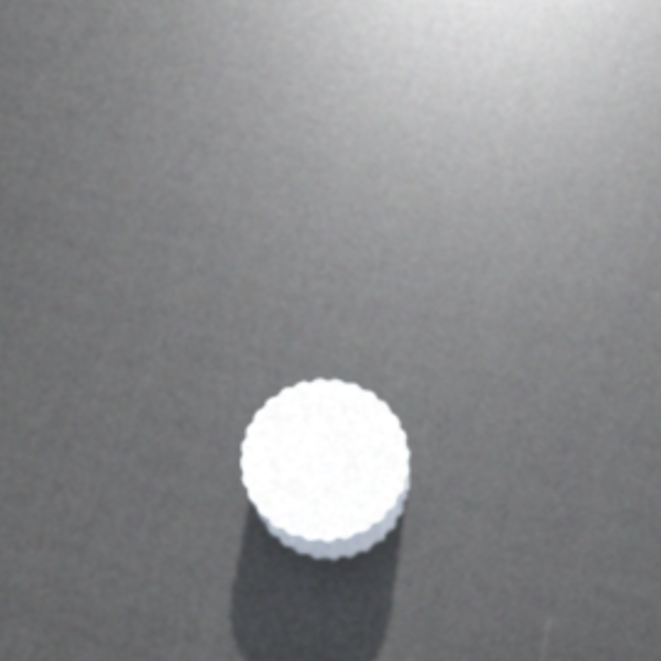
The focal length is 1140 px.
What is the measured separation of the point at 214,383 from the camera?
0.538 ft

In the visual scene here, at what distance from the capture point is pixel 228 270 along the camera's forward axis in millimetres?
171

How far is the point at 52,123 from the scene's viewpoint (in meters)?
0.18

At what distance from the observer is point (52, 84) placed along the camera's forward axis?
0.610 feet

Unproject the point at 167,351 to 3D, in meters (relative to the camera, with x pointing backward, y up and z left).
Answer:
(-0.166, -0.003, 0.024)

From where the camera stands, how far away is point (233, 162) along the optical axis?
178mm

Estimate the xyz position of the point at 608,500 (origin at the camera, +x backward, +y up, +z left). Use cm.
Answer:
(-15.5, -2.3, -3.6)

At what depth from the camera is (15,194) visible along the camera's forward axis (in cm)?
17.8

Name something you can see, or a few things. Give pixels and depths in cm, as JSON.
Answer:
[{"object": "cap", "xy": [326, 468], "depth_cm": 14.6}]

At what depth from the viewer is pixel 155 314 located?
0.17 metres

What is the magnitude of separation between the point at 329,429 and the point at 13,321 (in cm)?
5.5

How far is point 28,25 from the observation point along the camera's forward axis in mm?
191
